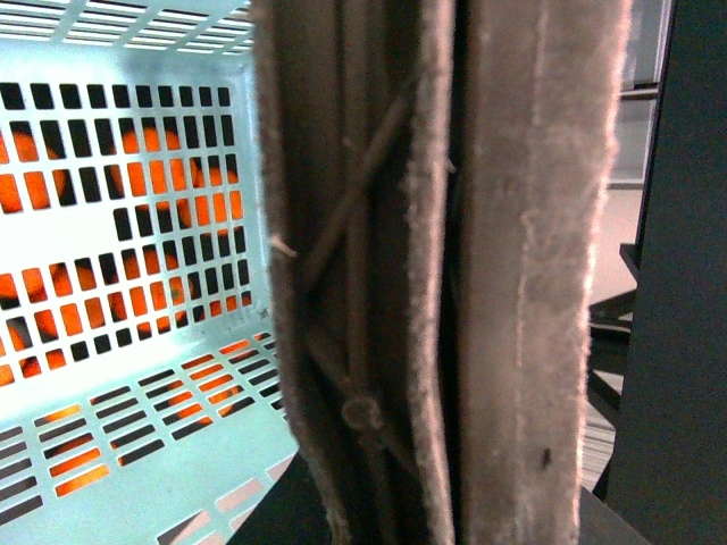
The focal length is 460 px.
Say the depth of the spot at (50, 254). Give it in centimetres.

28.2 cm.

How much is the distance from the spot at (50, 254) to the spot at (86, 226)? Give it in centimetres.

2.7 cm.

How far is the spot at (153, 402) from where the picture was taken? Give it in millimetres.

307 mm.

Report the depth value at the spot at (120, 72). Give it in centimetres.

28.0 cm.

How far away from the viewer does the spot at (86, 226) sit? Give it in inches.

11.5 in.

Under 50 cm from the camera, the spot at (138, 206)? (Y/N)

Y.

